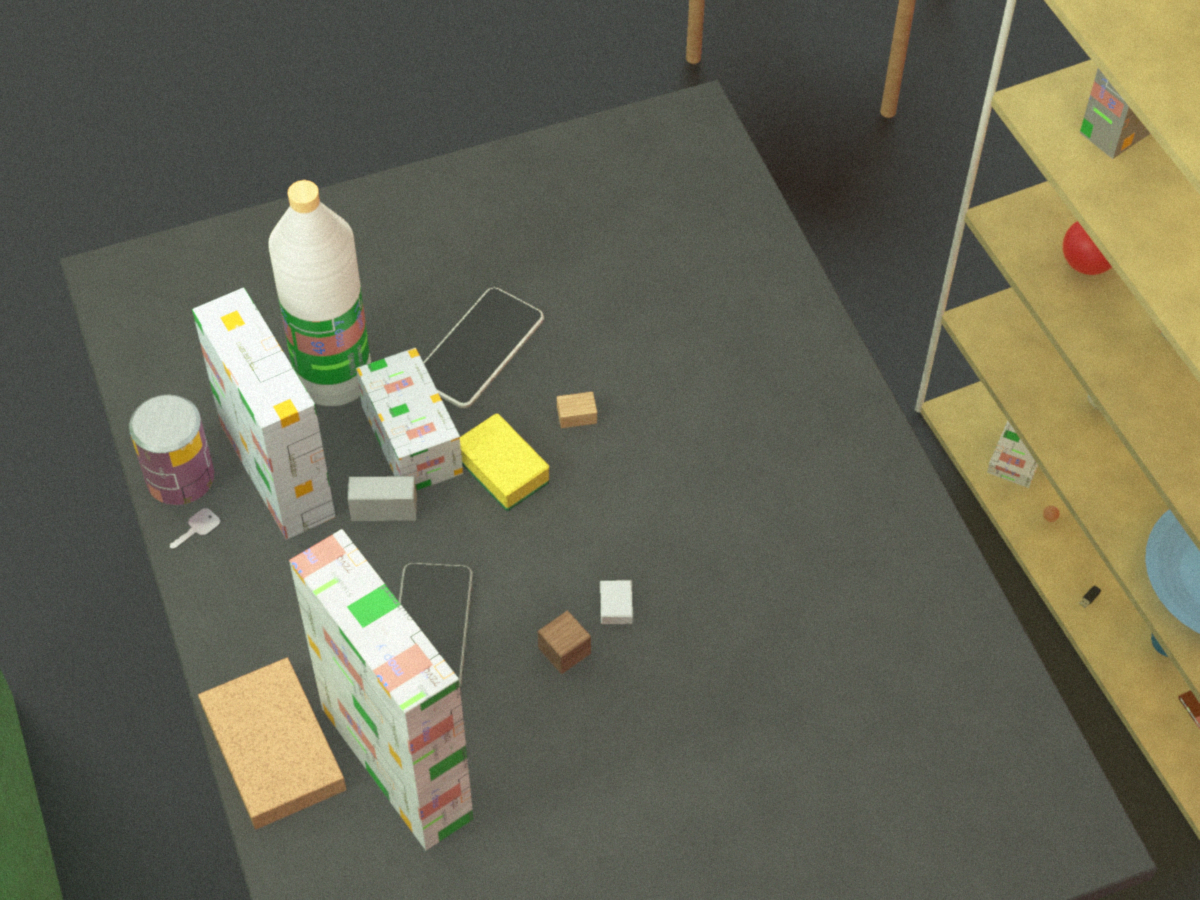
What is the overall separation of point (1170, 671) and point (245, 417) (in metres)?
1.67

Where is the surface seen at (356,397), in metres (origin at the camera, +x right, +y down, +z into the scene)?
(-0.273, -0.059, 2.364)

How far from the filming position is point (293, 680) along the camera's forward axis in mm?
2132

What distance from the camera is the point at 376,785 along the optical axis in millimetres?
2100

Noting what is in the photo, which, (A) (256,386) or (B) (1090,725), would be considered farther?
(B) (1090,725)

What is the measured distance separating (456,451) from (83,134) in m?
1.85

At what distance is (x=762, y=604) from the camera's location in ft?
7.28

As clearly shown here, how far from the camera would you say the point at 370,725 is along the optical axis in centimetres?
197.6

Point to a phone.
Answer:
(481, 346)

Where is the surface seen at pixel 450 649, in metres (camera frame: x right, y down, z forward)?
(-0.154, 0.206, 2.177)

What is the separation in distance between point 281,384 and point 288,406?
29 millimetres

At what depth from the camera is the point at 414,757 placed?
74.55 inches

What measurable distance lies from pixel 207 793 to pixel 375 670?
1.36m

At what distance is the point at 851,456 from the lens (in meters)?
2.33

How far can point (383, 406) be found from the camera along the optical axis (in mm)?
2269

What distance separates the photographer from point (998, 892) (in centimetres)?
204.1

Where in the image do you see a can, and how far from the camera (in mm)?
(172, 449), 2196 mm

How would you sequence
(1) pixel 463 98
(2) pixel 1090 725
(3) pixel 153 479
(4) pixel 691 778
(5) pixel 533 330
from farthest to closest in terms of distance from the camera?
(1) pixel 463 98, (2) pixel 1090 725, (5) pixel 533 330, (3) pixel 153 479, (4) pixel 691 778

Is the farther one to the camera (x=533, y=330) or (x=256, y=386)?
(x=533, y=330)
